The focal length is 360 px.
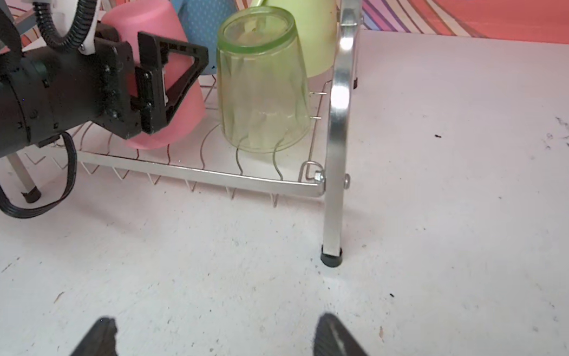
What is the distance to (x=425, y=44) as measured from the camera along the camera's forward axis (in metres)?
0.519

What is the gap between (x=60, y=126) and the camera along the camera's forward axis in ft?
0.694

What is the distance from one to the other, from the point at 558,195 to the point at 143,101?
1.107 feet

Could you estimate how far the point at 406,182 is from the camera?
1.179 ft

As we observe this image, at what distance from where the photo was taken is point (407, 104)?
43.3 centimetres

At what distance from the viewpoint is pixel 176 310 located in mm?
279

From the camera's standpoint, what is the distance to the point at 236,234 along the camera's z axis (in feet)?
1.057

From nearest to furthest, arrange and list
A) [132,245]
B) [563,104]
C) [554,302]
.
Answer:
[554,302]
[132,245]
[563,104]

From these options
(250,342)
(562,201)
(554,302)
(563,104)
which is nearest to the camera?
(250,342)

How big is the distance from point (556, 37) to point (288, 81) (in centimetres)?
43.6

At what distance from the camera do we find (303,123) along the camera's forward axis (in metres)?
0.312

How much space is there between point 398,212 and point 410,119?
0.122m

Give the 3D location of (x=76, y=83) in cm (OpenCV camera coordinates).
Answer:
(-13.6, -5.7, 21.1)

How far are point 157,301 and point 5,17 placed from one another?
21.4cm

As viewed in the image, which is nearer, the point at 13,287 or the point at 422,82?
the point at 13,287

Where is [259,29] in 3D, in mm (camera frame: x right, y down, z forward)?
(-20, -106, 268)

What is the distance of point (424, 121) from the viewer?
0.414 metres

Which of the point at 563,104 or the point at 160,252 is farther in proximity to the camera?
the point at 563,104

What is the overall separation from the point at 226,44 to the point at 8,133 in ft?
0.514

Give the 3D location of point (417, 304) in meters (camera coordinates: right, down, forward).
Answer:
(0.087, 0.079, 0.287)

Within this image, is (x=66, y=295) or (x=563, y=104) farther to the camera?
(x=563, y=104)

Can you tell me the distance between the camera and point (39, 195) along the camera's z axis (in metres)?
0.351

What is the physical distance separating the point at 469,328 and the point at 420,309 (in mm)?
28
